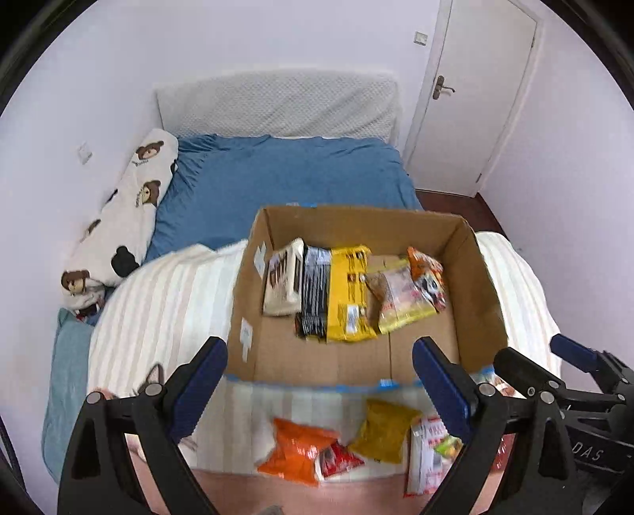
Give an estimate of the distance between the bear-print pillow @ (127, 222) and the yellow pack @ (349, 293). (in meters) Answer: 1.032 m.
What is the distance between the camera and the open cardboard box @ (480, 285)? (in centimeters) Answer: 29.0 cm.
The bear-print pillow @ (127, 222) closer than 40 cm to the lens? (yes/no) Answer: No.
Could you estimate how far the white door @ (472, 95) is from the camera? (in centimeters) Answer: 101.5 cm.
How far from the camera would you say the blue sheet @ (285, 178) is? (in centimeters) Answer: 105.8 cm.
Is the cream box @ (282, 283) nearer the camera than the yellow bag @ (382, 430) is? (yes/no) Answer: No.
